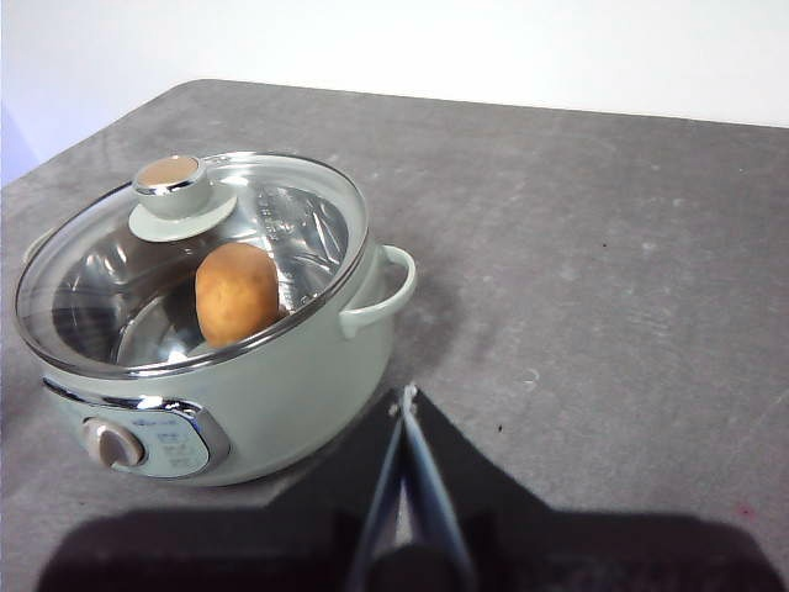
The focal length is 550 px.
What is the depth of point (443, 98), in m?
0.852
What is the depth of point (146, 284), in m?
0.458
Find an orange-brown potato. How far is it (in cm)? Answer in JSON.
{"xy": [236, 294], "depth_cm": 39.6}
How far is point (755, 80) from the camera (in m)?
0.655
